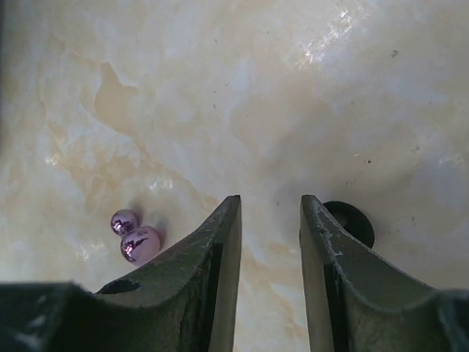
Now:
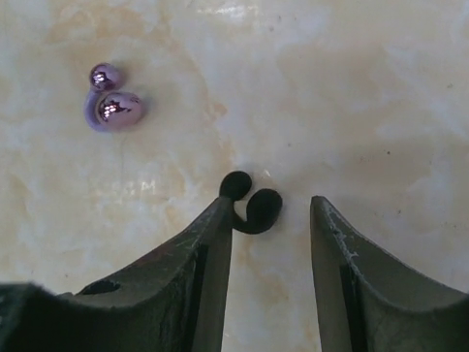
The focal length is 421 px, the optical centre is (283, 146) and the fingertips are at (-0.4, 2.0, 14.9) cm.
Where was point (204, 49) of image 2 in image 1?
[178, 156]
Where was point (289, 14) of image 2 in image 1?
[220, 84]
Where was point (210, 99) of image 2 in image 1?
[201, 196]
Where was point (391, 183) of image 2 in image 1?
[389, 192]
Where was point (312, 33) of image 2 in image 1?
[245, 87]
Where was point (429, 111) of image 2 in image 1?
[387, 94]
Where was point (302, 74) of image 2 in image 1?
[255, 130]
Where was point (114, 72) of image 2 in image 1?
[128, 214]
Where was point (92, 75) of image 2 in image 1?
[113, 226]
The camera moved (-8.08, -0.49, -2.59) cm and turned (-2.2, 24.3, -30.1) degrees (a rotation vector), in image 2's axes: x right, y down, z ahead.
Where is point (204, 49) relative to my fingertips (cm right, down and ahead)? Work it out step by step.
In image 1: (178, 156)
Lens distortion: small
With the camera's turn undone = (178, 156) rotated by (2.2, -24.3, 30.1) degrees = (-23, 21)
Parallax in x = -23 - 204 = -227 px
Pixels from centre = -23 - 283 = -306 px
Depth = (focal length × move right - pixels from centre × move ahead) / parallax = (421 × (-8.08) - (-306) × (-2.59)) / (-227) = (-3401.68 - 792.54) / (-227) = -4194.22 / (-227) = 18.5 cm
Right of the camera = (x - centre x) × depth / focal length = (204 - 283) × 18.5 / 421 = -3.5 cm
Down from the camera = (y - centre y) × depth / focal length = (49 - 146) × 18.5 / 421 = -4.3 cm
Offset = (right, down, depth) - fingertips = (-3.5, -4.3, 18.5) - (-0.4, 2.0, 14.9) = (-3.1, -6.3, 3.6) cm
Between the fingers? no
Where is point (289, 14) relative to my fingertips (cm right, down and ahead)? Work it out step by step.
In image 1: (220, 84)
Lens distortion: small
With the camera's turn undone = (220, 84) rotated by (2.2, -24.3, 30.1) degrees = (75, -21)
Parallax in x = 75 - 289 = -214 px
Pixels from centre = 75 - 283 = -208 px
Depth = (focal length × move right - pixels from centre × move ahead) / parallax = (421 × (-8.08) - (-208) × (-2.59)) / (-214) = (-3401.68 - 538.72) / (-214) = -3940.4 / (-214) = 18.4 cm
Right of the camera = (x - centre x) × depth / focal length = (289 - 283) × 18.4 / 421 = 0.3 cm
Down from the camera = (y - centre y) × depth / focal length = (14 - 146) × 18.4 / 421 = -5.8 cm
Offset = (right, down, depth) - fingertips = (0.3, -5.8, 18.4) - (-0.4, 2.0, 14.9) = (0.7, -7.8, 3.5) cm
Between the fingers? no
